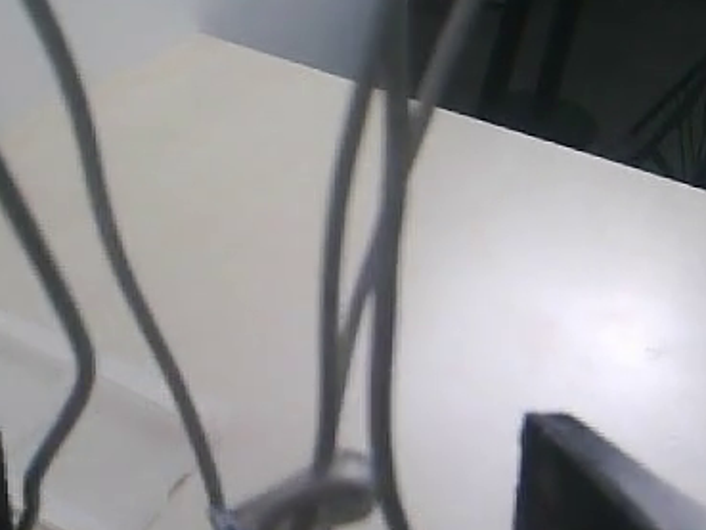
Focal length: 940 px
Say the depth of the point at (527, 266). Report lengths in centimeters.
76cm
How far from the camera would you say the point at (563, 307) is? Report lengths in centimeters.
72cm
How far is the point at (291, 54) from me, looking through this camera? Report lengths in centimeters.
132cm
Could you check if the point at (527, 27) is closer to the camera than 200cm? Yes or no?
no
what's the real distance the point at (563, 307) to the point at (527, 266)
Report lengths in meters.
0.05m
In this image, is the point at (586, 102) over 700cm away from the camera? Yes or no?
no
